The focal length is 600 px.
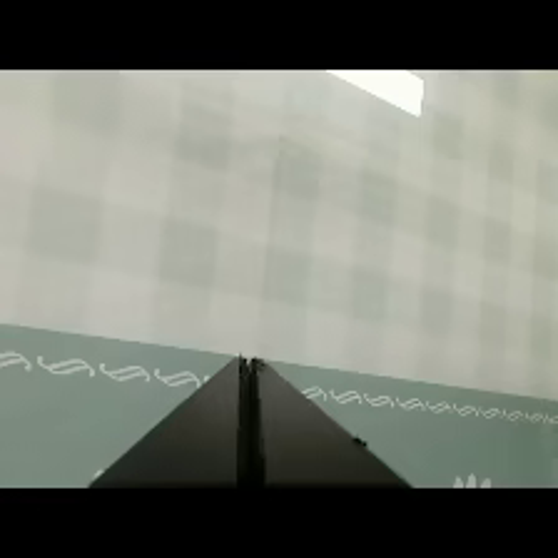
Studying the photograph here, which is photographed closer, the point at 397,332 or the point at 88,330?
the point at 88,330

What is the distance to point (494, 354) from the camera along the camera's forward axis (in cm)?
54.3

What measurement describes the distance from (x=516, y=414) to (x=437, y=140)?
262mm

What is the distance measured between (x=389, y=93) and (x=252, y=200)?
17.2cm

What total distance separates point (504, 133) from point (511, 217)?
82 millimetres

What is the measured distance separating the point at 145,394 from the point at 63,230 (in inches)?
4.22

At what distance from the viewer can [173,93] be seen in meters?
0.383

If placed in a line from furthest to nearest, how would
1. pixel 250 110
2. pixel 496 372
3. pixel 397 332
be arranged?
1. pixel 496 372
2. pixel 397 332
3. pixel 250 110

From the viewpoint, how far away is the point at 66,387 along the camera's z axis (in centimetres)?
33.1

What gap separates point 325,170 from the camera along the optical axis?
44.9 cm

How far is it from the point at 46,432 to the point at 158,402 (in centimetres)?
6.6

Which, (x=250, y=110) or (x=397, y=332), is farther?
(x=397, y=332)

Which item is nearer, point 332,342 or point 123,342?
point 123,342

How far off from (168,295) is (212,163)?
9.4 centimetres

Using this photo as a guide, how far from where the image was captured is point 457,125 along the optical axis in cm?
53.9

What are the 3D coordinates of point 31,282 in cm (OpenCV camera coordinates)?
(-12.5, -0.3, 32.6)

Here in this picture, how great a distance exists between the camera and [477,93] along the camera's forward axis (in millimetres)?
557

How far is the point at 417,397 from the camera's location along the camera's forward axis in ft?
1.589

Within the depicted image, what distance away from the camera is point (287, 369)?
1.365ft

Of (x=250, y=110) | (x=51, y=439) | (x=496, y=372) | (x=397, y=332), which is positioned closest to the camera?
(x=51, y=439)

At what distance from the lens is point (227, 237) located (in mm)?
397

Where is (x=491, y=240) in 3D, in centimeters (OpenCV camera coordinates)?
(21.5, -4.5, 55.4)

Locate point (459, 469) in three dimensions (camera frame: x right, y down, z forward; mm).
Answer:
(169, 153, 506)
